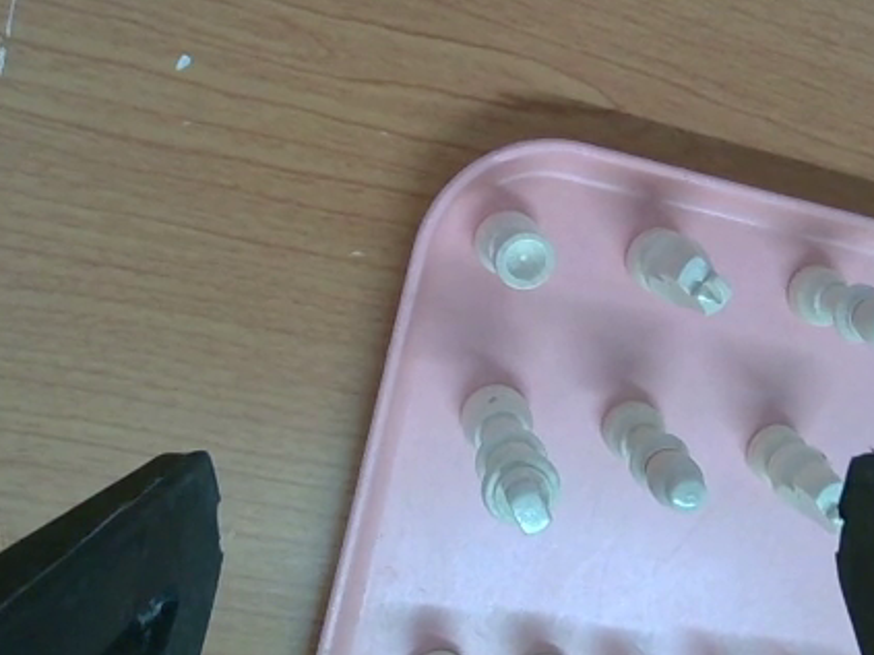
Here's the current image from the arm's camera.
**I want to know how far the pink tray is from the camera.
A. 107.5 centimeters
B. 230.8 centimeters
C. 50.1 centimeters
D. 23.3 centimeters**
D. 23.3 centimeters

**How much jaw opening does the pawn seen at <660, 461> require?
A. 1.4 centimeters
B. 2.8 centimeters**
A. 1.4 centimeters

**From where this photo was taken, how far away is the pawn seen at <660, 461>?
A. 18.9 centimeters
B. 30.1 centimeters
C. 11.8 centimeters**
A. 18.9 centimeters

